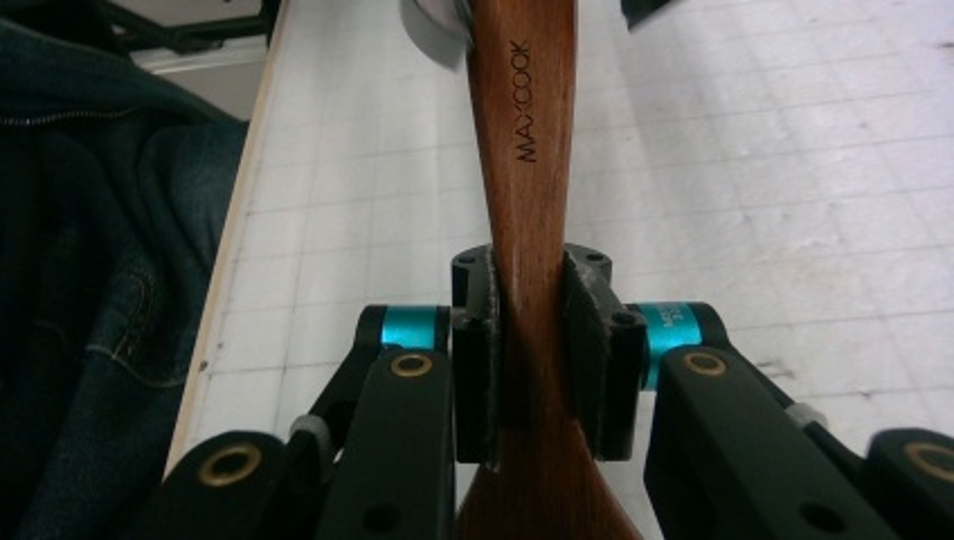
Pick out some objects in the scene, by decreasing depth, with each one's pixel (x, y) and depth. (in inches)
1. black plastic object: [725, 460], 2.3 in
2. black plastic object: [394, 478], 2.2 in

